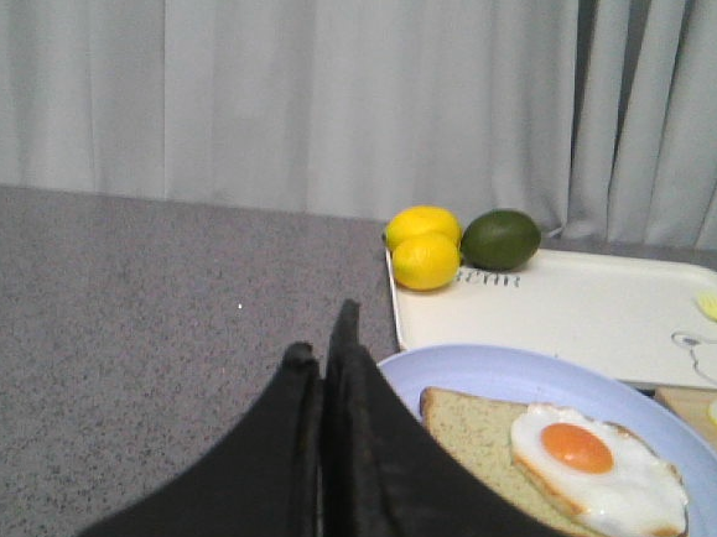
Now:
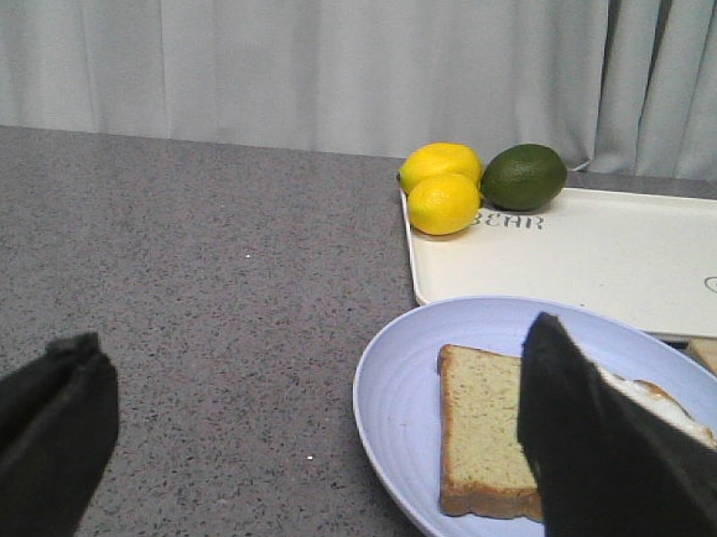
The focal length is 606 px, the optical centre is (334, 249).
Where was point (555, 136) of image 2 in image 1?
[529, 203]
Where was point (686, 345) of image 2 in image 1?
[655, 393]
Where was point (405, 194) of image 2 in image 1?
[390, 252]
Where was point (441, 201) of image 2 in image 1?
[423, 258]
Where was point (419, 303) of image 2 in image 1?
[401, 350]
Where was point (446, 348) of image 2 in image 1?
[427, 390]
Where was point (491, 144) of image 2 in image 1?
[469, 208]
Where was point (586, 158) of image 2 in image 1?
[559, 224]
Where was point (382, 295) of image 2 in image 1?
[367, 343]
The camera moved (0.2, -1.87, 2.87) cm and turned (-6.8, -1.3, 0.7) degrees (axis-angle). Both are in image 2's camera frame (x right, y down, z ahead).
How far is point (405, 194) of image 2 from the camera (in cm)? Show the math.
In image 1: (390, 252)
Lens distortion: small
With the camera's turn undone = (390, 252) rotated by (6.8, 1.3, -0.7) degrees = (404, 179)
Parallax in y = 179 - 194 = -15 px
Pixels from centre = 179 - 249 = -70 px
Depth = (focal length * move down - pixels from centre * move ahead) / parallax = (606 * (-1.87) - (-70) * 2.87) / (-15) = (-1133.22 - (-200.9)) / (-15) = -932.32 / (-15) = 62.2 cm
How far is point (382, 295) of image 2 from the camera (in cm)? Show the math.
In image 1: (367, 343)
Lens distortion: small
With the camera's turn undone = (367, 343) rotated by (6.8, 1.3, -0.7) degrees = (381, 270)
Parallax in y = 270 - 295 = -25 px
Pixels from centre = 270 - 249 = 21 px
Depth = (focal length * move down - pixels from centre * move ahead) / parallax = (606 * (-1.87) - 21 * 2.87) / (-25) = (-1133.22 - 60.27) / (-25) = -1193.49 / (-25) = 47.7 cm
